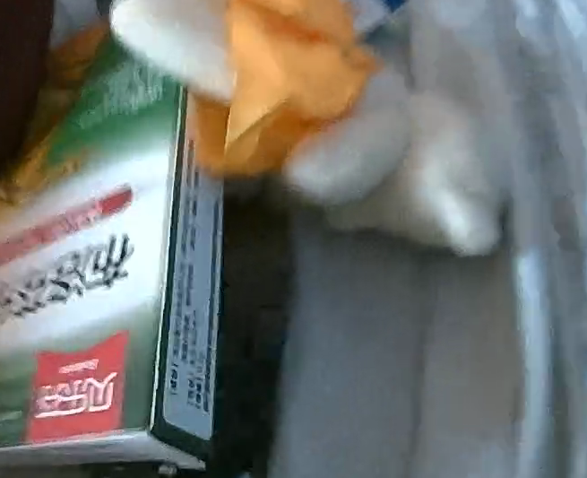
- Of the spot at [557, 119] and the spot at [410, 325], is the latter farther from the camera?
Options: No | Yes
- No
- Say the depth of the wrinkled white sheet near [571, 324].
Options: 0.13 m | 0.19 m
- 0.13 m
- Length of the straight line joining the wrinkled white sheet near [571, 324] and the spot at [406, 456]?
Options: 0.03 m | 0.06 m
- 0.06 m
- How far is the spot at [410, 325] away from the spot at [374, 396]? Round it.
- 0.02 m.
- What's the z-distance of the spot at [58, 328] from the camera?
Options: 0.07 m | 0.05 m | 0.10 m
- 0.10 m
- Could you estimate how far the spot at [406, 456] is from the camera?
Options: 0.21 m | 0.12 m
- 0.12 m
